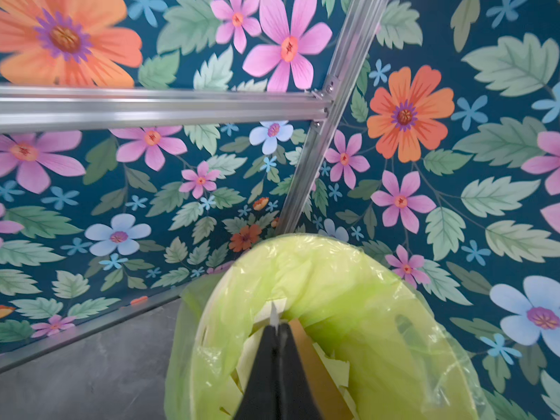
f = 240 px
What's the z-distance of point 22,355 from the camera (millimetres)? around 380mm
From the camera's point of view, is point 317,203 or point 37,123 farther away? point 317,203
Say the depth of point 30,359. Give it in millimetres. around 383mm
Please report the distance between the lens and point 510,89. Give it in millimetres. around 258mm
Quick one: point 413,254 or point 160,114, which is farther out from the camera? point 413,254
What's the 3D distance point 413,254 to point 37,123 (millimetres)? around 487mm
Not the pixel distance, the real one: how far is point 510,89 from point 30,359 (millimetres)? around 763mm
